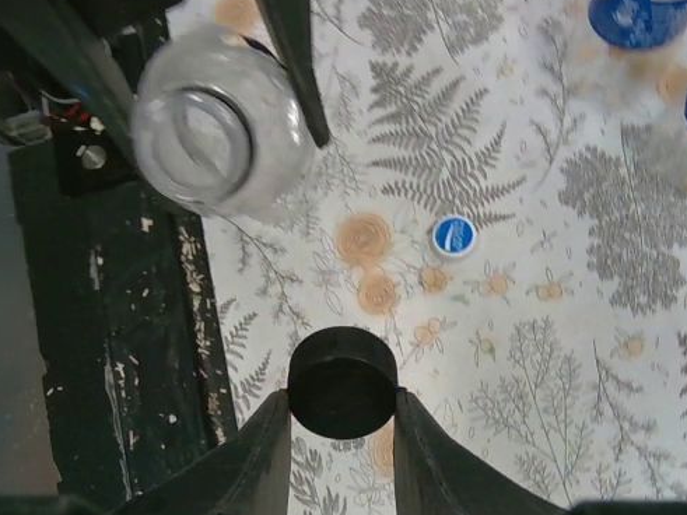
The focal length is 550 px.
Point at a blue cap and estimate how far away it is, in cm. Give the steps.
Position in the image: (454, 234)
Edge pixels: (431, 236), (476, 236)
Span in the image = 476 - 431 = 45 px
Real span: about 2.9 cm
Depth = focal length * real span / span in the image = 550 * 2.9 / 45 = 35.4 cm
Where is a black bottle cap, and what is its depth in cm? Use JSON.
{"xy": [342, 384], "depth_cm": 13.7}
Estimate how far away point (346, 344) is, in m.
0.137
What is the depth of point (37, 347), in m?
0.415
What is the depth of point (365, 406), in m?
0.141
